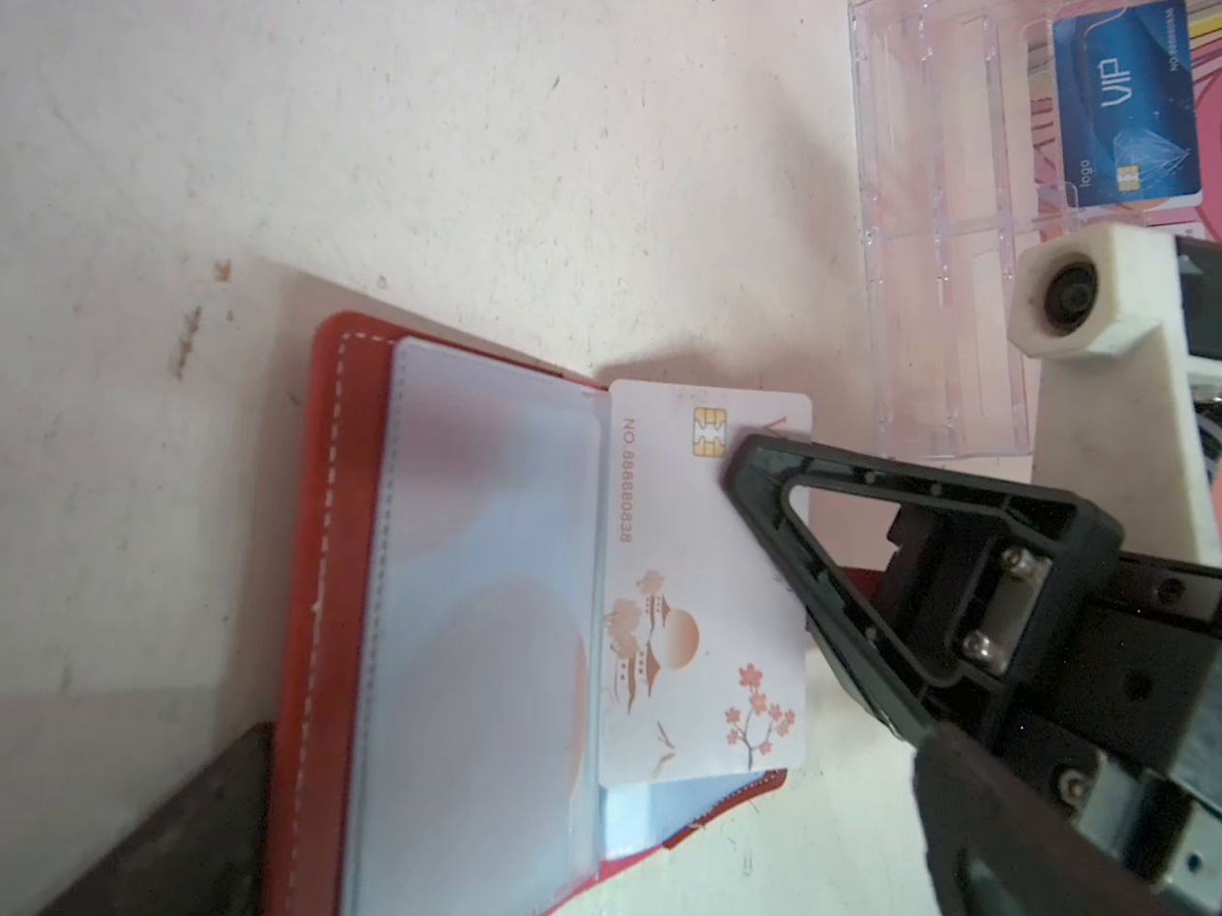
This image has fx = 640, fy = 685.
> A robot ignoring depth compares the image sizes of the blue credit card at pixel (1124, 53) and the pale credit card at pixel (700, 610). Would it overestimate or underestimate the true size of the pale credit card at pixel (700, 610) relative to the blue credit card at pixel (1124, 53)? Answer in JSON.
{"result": "overestimate"}
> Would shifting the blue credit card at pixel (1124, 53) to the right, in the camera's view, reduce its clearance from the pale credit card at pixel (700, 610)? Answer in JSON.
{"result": "no"}
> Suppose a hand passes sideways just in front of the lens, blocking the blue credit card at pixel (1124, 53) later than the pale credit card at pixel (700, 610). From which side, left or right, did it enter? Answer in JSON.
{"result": "left"}
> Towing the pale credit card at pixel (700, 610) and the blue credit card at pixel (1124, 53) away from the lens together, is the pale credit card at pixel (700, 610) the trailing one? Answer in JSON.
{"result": "yes"}
